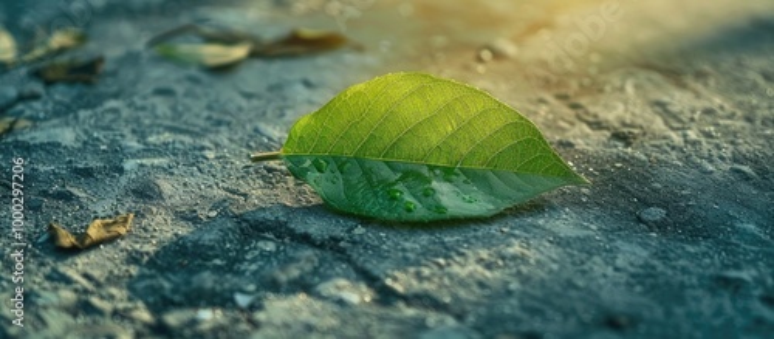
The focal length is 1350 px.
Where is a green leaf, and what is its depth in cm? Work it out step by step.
Position in the image: (423, 150)
Opposite edges: (259, 157), (587, 181)
Apparent size = sqrt((587 - 259)^2 + (181 - 157)^2) = 329 px
Physical size ≈ 8.0 cm
Depth = focal length * physical size / apparent size = 1350 * 8.0 / 329 = 32.8 cm
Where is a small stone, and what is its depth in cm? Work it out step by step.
Position in the image: (344, 291)
Opposite edges: (318, 285), (370, 297)
Apparent size = sqrt((370 - 318)^2 + (297 - 285)^2) = 53 px
Physical size ≈ 1.2 cm
Depth = focal length * physical size / apparent size = 1350 * 1.2 / 53 = 30.6 cm
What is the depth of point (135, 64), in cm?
44.1
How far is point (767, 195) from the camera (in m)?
0.346
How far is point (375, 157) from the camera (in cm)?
33.3
